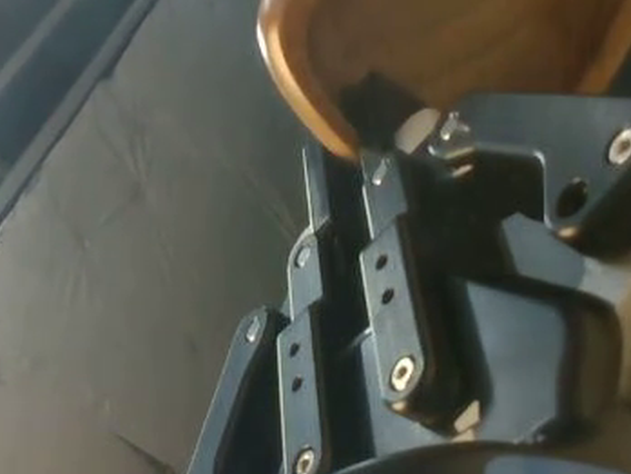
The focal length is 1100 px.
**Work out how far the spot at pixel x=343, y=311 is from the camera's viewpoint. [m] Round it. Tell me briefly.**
Maybe 0.2 m.

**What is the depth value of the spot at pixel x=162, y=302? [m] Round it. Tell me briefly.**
That's 2.5 m.

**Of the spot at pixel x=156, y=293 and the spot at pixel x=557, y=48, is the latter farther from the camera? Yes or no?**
No.

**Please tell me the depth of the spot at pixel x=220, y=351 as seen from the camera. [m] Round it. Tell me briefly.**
Around 2.5 m.

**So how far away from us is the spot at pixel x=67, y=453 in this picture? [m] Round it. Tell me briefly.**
2.0 m, roughly.

